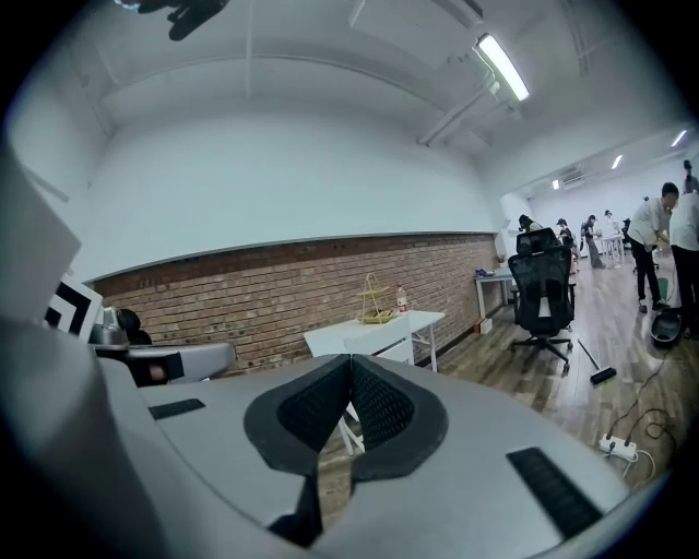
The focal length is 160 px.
In this image, which is closer: pixel x=291, y=144 or pixel x=400, y=157?
Pixel x=291, y=144.
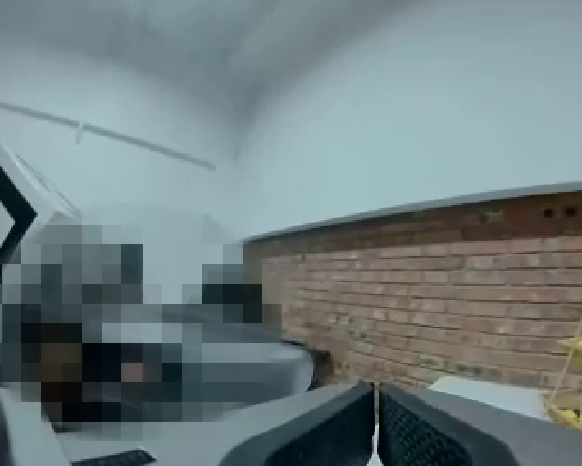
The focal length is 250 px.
In this image, which is closer: pixel x=330, y=182 or pixel x=286, y=174?
Pixel x=330, y=182.
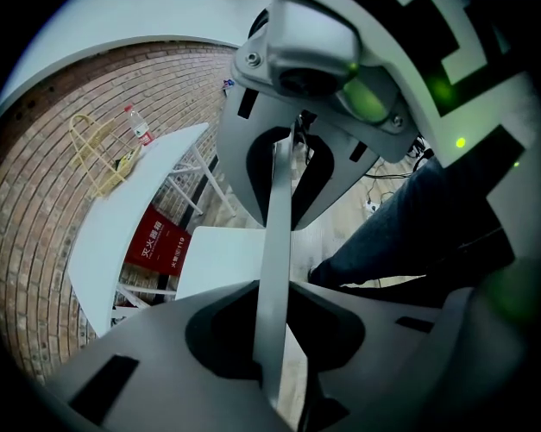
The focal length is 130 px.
In this image, which is closer: pixel x=242, y=142 or pixel x=381, y=173?
Pixel x=242, y=142.
